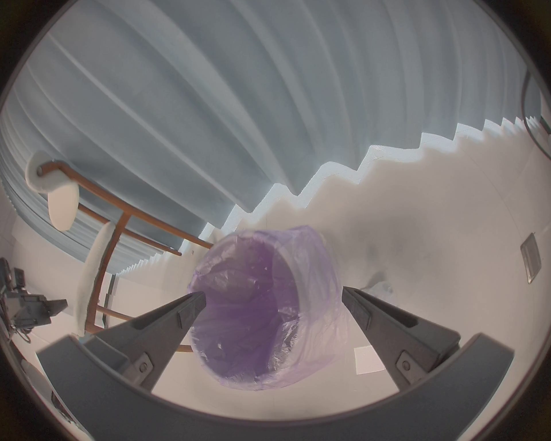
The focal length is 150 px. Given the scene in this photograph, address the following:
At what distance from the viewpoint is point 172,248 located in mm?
740

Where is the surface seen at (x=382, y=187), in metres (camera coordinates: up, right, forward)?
(0.099, 0.327, 0.387)

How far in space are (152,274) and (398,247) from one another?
4.478 ft

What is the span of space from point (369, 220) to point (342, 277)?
0.173m

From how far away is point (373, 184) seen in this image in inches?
16.03

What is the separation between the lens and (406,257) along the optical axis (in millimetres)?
277

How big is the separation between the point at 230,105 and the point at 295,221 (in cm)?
37.8

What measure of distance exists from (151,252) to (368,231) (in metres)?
1.251

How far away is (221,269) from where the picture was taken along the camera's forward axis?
249 mm

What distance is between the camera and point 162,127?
0.277 m

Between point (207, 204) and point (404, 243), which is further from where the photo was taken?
point (207, 204)

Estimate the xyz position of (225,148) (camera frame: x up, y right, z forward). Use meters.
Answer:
(0.214, -0.149, 0.407)

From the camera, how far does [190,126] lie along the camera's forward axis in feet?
1.042

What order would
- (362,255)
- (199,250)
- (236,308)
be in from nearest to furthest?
(236,308) < (362,255) < (199,250)

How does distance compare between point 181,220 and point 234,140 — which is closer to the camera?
point 234,140

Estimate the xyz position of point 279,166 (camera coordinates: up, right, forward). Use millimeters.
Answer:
(156, 12, 421)

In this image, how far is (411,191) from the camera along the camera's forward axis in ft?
1.097

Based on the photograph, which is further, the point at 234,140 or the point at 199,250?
the point at 199,250

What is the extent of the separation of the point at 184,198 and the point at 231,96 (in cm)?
38.6

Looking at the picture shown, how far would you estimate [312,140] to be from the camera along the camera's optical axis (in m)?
0.419

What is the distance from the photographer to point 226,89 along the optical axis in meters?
0.238

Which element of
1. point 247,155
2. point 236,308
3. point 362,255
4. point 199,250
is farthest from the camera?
point 199,250

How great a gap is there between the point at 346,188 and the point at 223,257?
41.5 centimetres
